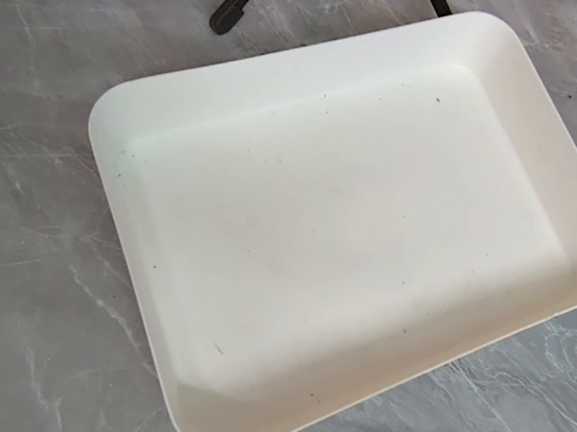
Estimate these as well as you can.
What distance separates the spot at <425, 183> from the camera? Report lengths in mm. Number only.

363

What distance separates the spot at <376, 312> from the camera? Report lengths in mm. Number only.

325

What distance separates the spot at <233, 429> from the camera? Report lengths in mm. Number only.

287

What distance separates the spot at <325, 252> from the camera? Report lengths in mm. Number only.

335

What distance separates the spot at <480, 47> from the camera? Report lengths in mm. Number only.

389

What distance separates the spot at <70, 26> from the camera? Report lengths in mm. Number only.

371

